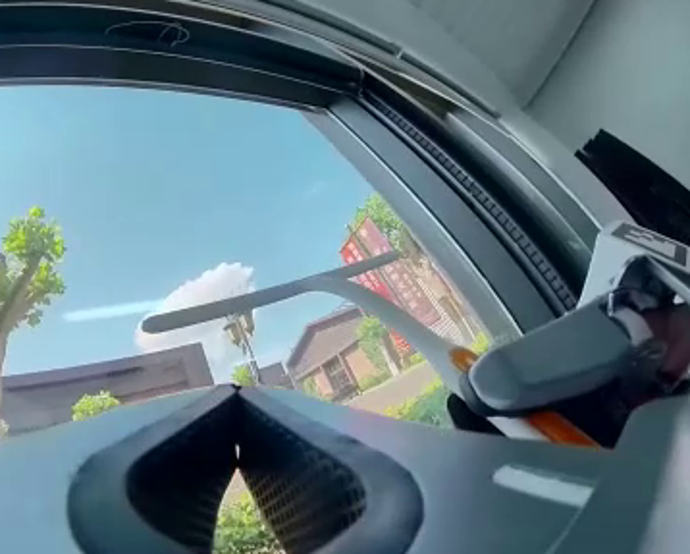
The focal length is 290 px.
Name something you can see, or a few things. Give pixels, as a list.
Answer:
- squeegee [280,300]

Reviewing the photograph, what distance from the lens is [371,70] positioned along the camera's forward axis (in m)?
0.521

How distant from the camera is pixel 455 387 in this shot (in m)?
0.130

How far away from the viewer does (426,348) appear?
0.469 ft

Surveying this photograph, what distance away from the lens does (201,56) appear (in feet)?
0.958

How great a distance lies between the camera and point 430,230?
18.87 inches

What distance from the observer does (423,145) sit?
46.1cm

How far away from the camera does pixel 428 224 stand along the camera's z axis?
47.8 cm

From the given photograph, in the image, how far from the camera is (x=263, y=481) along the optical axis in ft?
0.298
